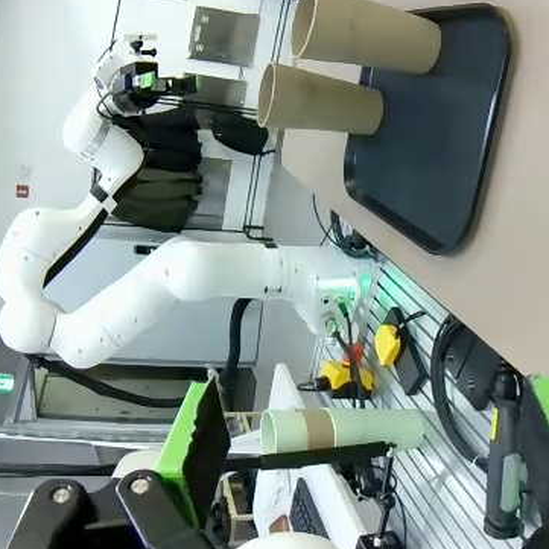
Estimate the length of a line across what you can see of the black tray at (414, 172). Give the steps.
Real size ≈ 26.4 cm
Opposite edges: (402, 231), (448, 8)
Size in the image = √((448 − 402)² + (231 − 8)²) = 228 px
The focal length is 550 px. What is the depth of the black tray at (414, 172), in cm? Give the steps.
Depth = focal length × real size ÷ size in the image = 550 × 26.4 ÷ 228 = 63.7 cm
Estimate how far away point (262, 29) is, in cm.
416.5
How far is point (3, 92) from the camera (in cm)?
361.1
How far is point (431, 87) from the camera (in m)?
0.62
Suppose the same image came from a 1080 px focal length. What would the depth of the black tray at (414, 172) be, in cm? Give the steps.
Depth = focal length × real size ÷ size in the image = 1080 × 26.4 ÷ 228 = 125.1 cm
